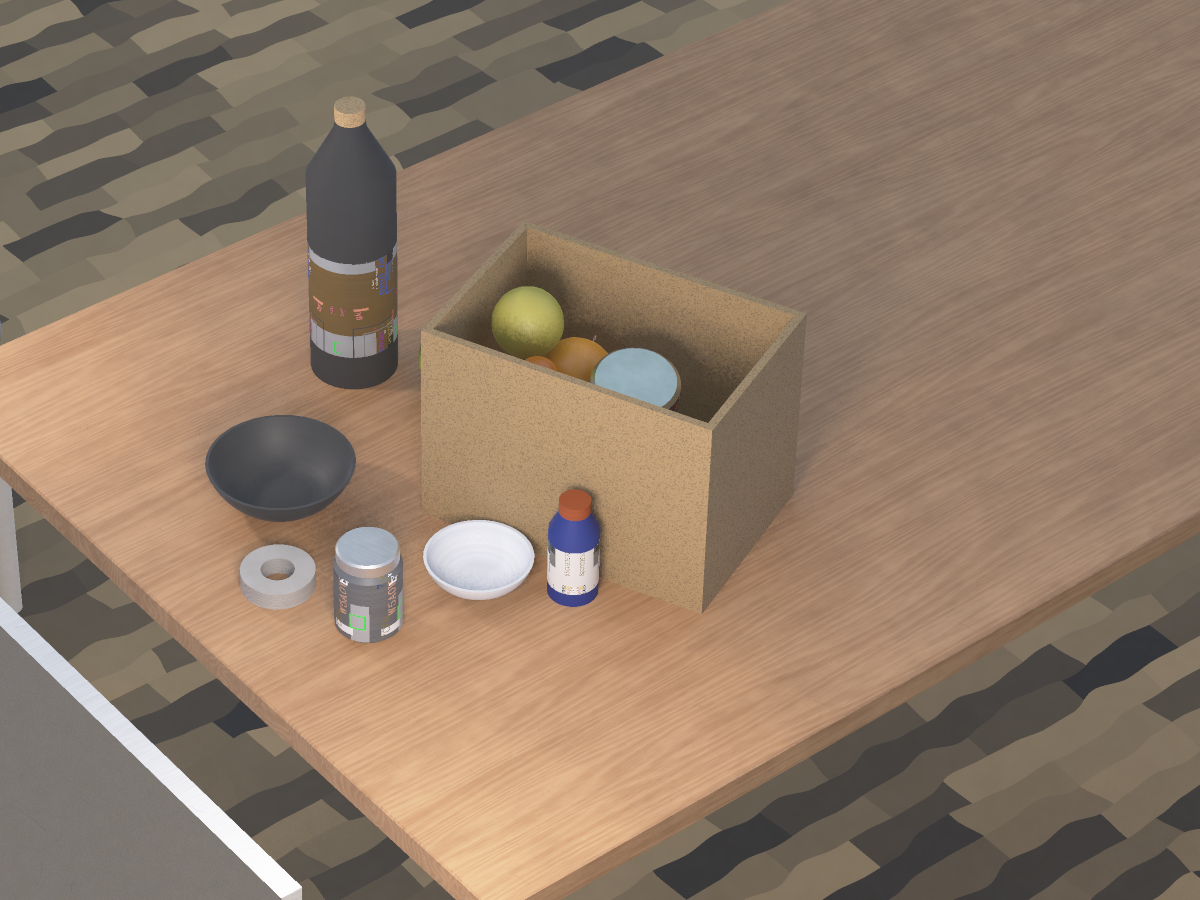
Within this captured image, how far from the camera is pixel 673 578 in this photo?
3537 mm

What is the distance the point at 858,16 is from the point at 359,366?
88.8 centimetres

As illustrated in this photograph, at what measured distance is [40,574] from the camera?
4.991 meters

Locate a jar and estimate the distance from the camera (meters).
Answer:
[368,585], 3.451 meters

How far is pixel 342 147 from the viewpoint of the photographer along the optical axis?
3639 mm

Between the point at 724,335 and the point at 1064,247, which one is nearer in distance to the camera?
the point at 724,335

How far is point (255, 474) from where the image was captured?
144.87 inches

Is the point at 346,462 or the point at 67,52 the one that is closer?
the point at 346,462

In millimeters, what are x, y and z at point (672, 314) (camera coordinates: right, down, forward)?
(69, -129, 3616)

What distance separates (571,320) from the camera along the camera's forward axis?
368.3 cm

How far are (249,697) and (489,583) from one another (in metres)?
0.259

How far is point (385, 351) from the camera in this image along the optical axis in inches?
148.95

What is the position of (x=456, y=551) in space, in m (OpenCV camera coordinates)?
(-0.136, 0.096, 3.592)

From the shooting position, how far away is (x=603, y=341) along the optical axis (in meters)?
3.678

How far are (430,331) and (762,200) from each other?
0.665 meters

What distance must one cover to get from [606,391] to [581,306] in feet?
0.773

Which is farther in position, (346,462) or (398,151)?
(398,151)

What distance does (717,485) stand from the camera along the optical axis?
136.58 inches
